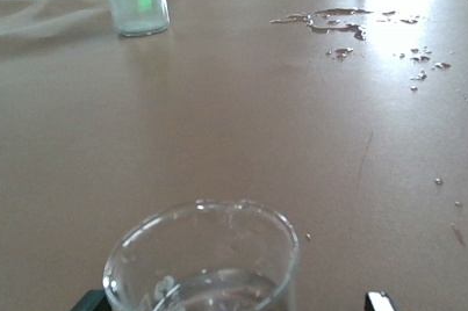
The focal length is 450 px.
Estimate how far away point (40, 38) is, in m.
0.584
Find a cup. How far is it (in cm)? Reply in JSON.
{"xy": [201, 276], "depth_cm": 18.2}
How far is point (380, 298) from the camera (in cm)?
14.2
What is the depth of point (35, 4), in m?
0.819
